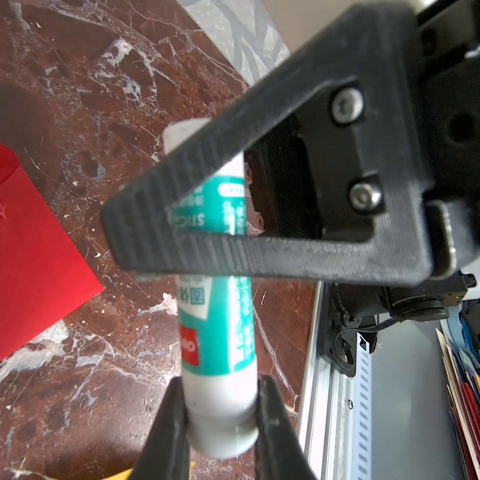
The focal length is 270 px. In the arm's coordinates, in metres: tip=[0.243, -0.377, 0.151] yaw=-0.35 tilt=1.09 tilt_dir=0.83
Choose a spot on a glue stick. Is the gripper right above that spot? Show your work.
Glue stick: at (219, 374)
Going straight down, the gripper lands at: (111, 394)
Gap right in the picture ≈ -0.016 m, ignoring height (the point only appears right of the landing spot because of the viewpoint)
Gap up in the picture ≈ 0.004 m
Picture right, in the arm's axes = (cos(yaw), sin(yaw)) = (cos(-0.35), sin(-0.35)) = (0.939, -0.343)
Picture up, in the arm's axes = (-sin(yaw), cos(yaw)) = (0.343, 0.939)
Move = gap right · picture right + gap up · picture up = -0.016 · (0.939, -0.343) + 0.004 · (0.343, 0.939) = (-0.014, 0.009) m
New position = tip + move = (0.243, -0.377) + (-0.014, 0.009) = (0.229, -0.368) m
Distance to move = √((-0.014)² + 0.009²) = 0.017 m
Lined up (within 0.02 m)? 0.017 < 0.02, so yes
